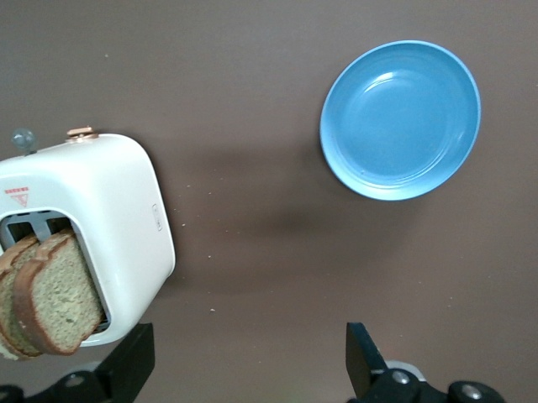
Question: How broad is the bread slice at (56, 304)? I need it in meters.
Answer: From the image, the width of the bread slice at (56, 304) is estimated at 0.077 m.

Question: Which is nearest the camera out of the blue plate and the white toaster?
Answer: When the blue plate and the white toaster are compared by distance to the camera, the closer is the white toaster.

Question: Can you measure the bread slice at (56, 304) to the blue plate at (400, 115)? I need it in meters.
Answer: The vector from the bread slice at (56, 304) to the blue plate at (400, 115) has a length of 0.444 m.

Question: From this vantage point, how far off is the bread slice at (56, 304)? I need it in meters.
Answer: Along the camera's viewing axis, the bread slice at (56, 304) is 0.304 m out.

